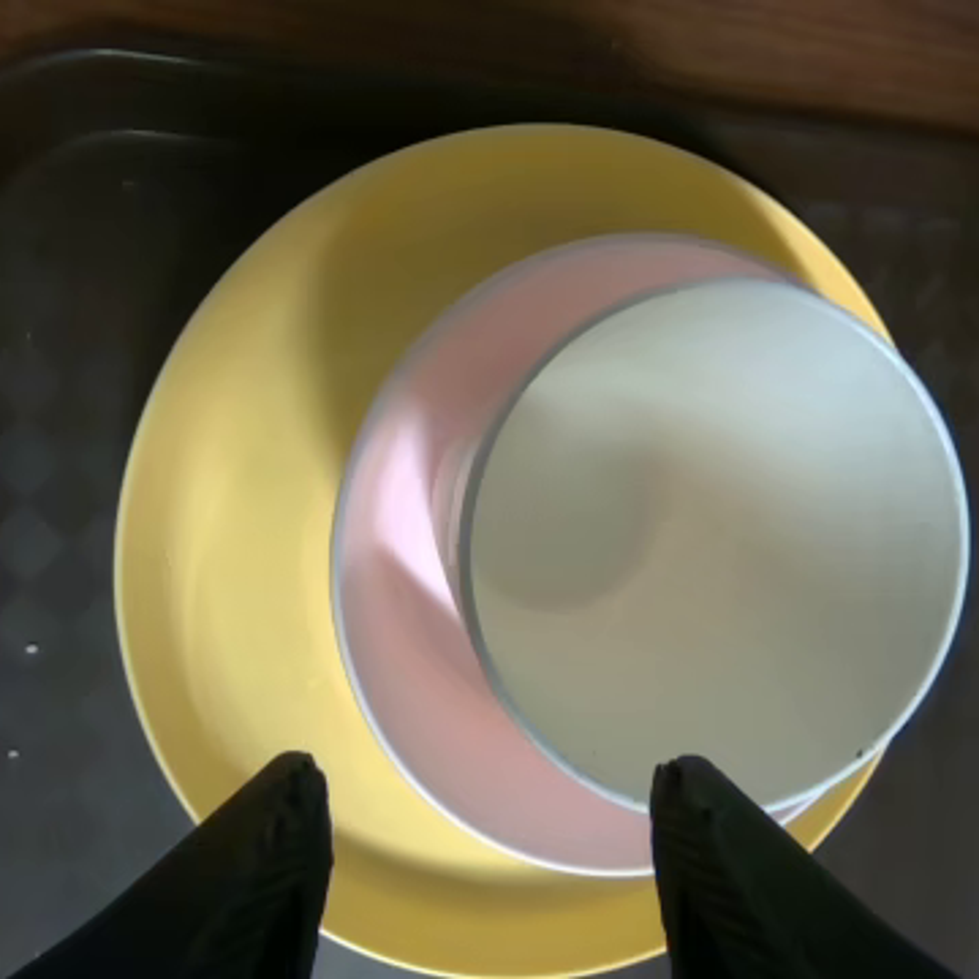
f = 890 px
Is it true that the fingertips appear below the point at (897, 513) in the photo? yes
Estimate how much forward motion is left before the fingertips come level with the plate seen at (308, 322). about 109 mm
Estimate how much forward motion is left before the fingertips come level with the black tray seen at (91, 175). about 122 mm
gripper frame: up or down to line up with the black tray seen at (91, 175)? up
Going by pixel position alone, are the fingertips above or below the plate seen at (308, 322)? below
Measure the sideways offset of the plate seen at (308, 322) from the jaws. 37 mm to the left
